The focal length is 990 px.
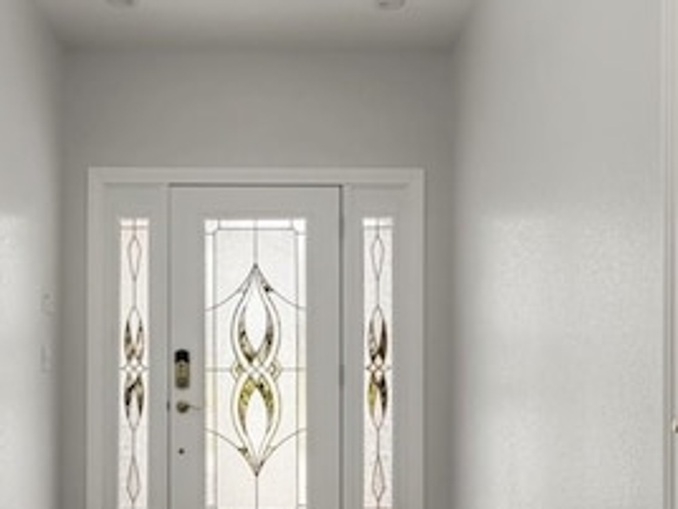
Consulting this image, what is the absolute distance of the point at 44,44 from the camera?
15.2ft

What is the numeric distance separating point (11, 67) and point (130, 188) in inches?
43.7

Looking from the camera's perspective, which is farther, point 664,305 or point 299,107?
point 299,107

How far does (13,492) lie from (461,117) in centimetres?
267

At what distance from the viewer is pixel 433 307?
5027mm

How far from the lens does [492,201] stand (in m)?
4.08

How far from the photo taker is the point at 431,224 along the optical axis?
5063mm

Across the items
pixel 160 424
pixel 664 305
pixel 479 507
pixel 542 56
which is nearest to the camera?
pixel 664 305

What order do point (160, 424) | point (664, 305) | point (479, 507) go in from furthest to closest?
point (160, 424) > point (479, 507) > point (664, 305)

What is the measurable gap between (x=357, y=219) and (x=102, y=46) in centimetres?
154

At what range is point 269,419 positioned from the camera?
498 centimetres

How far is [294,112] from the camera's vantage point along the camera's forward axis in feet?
16.8

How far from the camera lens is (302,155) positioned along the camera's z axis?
5.08 m

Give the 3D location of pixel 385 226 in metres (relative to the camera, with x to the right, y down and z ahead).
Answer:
(0.24, -0.13, 5.12)

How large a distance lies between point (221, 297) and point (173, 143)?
816mm

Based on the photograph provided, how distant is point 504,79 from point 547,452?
1.50 m

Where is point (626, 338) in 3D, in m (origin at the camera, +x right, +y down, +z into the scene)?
(0.70, 0.21, 2.43)

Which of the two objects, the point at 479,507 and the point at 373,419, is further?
the point at 373,419

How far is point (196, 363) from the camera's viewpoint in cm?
497

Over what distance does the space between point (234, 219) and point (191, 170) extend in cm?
32

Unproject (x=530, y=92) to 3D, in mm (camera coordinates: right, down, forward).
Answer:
(648, -543, 3478)

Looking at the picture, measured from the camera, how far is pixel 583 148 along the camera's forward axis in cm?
284

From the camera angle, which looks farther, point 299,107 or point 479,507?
point 299,107
